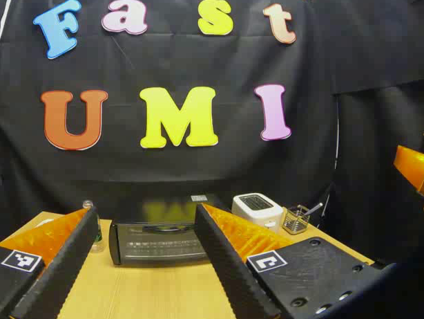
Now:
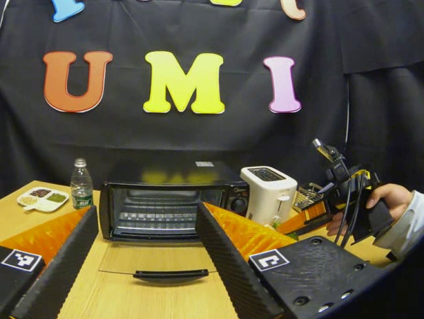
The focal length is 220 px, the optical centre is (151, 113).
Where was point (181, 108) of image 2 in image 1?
[176, 142]
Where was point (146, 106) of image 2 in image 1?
[143, 142]
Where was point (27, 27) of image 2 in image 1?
[22, 64]
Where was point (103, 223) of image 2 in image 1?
[112, 251]
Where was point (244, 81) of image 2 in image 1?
[235, 112]
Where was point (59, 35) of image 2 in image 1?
[55, 72]
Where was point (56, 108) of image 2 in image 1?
[57, 146]
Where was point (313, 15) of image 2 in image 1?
[303, 37]
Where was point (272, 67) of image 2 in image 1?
[263, 96]
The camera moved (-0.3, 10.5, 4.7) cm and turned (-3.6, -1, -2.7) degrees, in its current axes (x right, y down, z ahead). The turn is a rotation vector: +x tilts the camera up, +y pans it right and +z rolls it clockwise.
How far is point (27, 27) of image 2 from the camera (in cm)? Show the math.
Match in image 1: (22, 64)
Lens distortion: too large to triangulate
Depth ≈ 84.0 cm
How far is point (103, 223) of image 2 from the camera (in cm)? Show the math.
Match in image 1: (112, 251)
Lens distortion: too large to triangulate
Depth ≈ 41.8 cm
